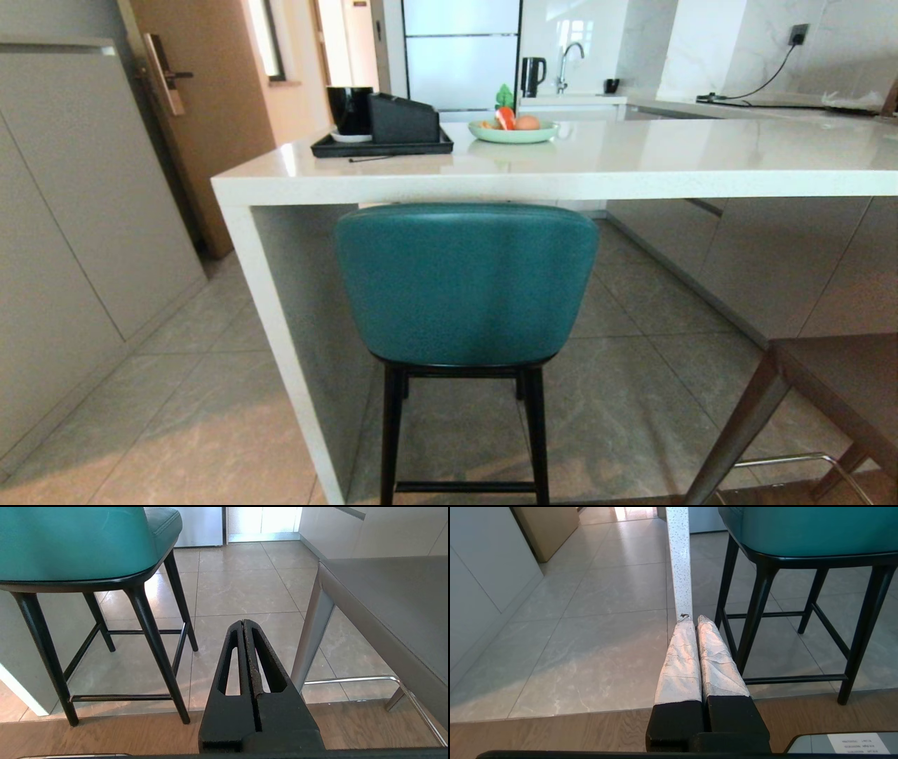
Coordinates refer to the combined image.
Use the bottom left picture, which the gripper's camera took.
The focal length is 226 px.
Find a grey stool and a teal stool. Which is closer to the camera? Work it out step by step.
Grey stool: pixel (389, 598), depth ≈ 33.9 cm
Teal stool: pixel (80, 541), depth ≈ 38.7 cm
Comparison: 33.9 < 38.7
Closer: grey stool
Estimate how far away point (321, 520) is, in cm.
175.1
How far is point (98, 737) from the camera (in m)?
0.773
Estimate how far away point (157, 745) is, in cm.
75.1
